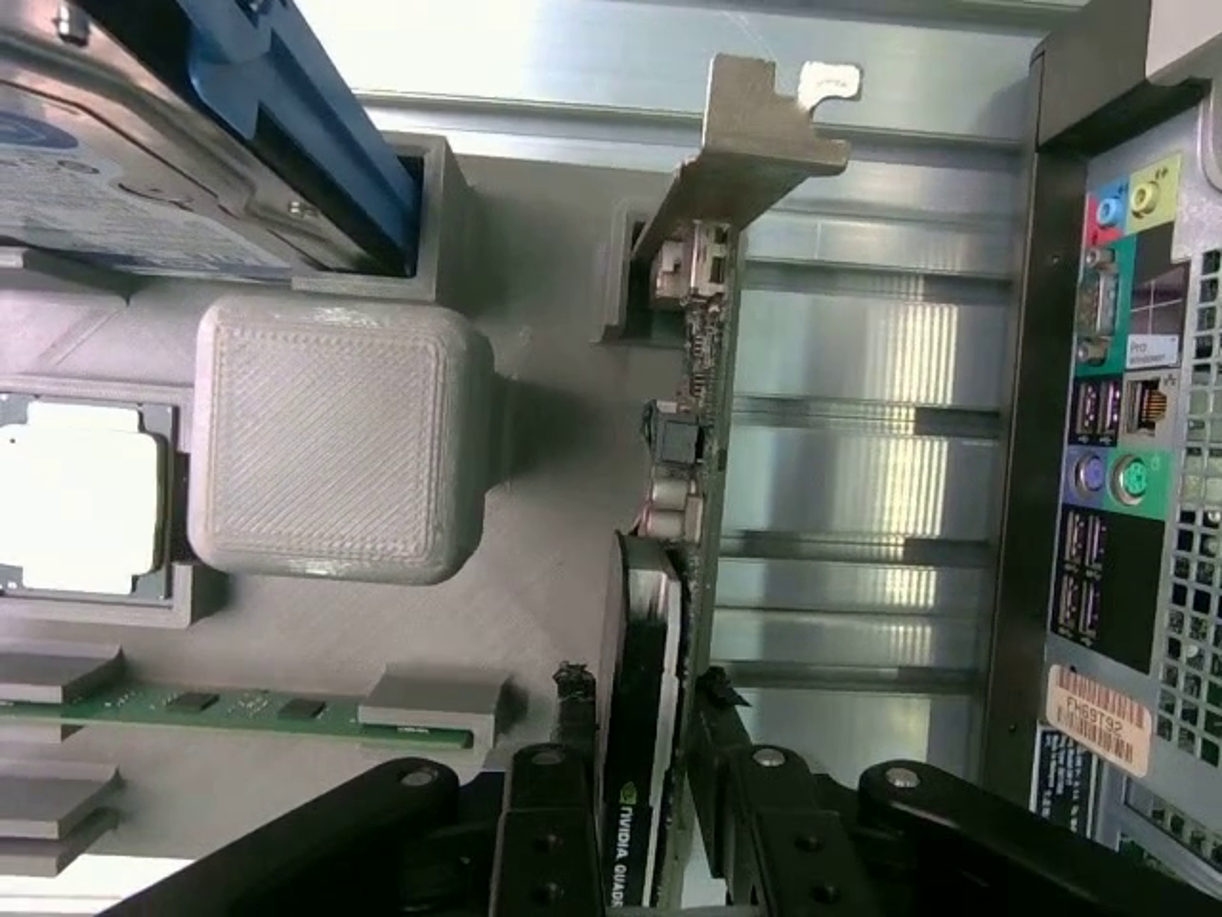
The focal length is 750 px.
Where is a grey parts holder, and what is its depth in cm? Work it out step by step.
Location: (340, 438)
Opposite edges: (333, 577), (350, 299)
Size in the image = sqrt((350 - 333)^2 + (577 - 299)^2) = 279 px
Real size: about 2.8 cm
Distance from the camera = focal length * real size / size in the image = 750 * 2.8 / 279 = 7.5 cm
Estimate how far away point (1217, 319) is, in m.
0.16
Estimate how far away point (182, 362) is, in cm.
20.9
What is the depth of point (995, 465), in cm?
22.2
